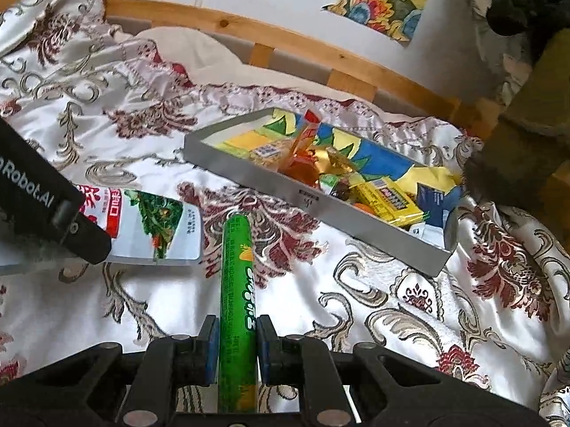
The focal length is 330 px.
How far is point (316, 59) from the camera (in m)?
0.673
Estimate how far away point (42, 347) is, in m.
0.170
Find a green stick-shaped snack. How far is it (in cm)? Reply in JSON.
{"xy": [237, 319], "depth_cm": 14.3}
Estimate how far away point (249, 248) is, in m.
0.175
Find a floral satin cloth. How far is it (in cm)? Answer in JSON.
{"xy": [92, 94], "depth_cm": 45.2}
